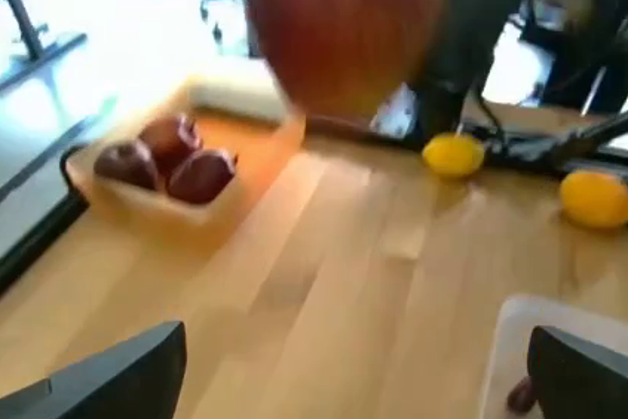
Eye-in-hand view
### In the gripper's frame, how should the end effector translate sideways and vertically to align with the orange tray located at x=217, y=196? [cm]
10.2 cm to the left and 3.9 cm down

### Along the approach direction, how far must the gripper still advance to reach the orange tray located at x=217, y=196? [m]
about 0.368 m

